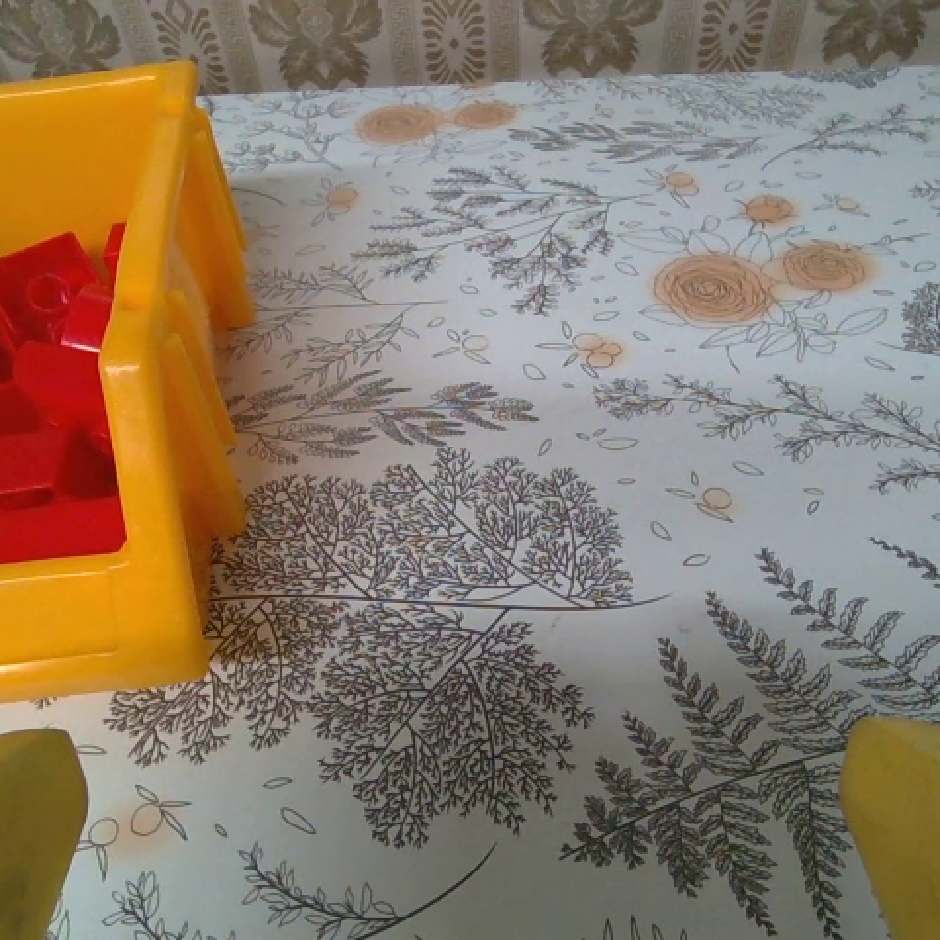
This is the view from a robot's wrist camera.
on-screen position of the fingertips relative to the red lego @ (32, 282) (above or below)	below
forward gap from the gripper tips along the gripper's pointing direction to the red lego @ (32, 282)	17.6 centimeters
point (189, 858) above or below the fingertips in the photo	below
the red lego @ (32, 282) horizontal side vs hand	left
